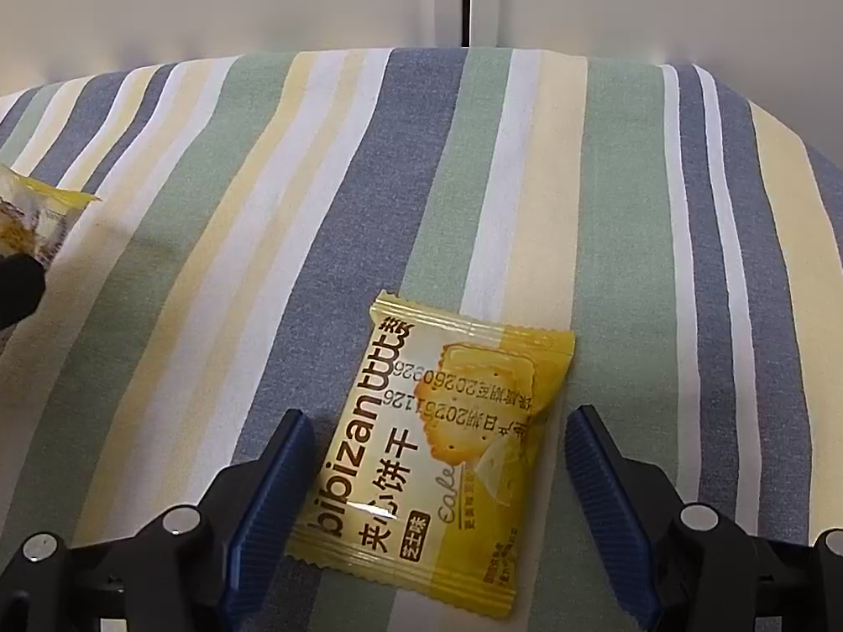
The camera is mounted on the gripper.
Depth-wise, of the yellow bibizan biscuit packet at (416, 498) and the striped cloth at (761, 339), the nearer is the yellow bibizan biscuit packet.
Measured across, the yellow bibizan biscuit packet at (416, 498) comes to 48 millimeters.
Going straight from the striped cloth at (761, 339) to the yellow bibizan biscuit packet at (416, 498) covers 110 millimeters.
